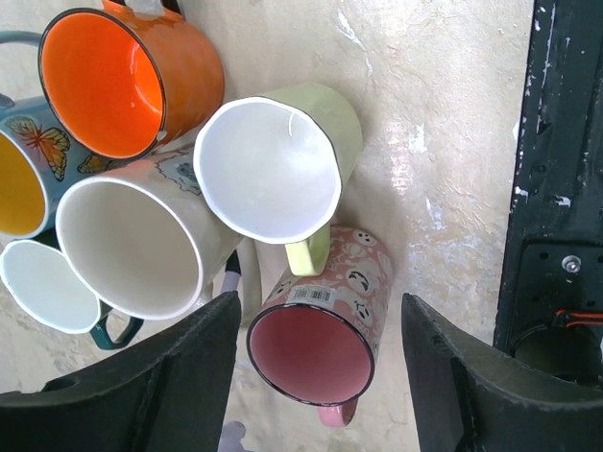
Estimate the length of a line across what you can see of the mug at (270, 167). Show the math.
Physical span ~ 8.2 cm
Edges: (196, 144), (341, 190)
Span in pixels = sqrt((341 - 196)**2 + (190 - 144)**2) = 152 px
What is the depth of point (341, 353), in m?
0.274
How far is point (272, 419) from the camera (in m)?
0.491
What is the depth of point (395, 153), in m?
0.313
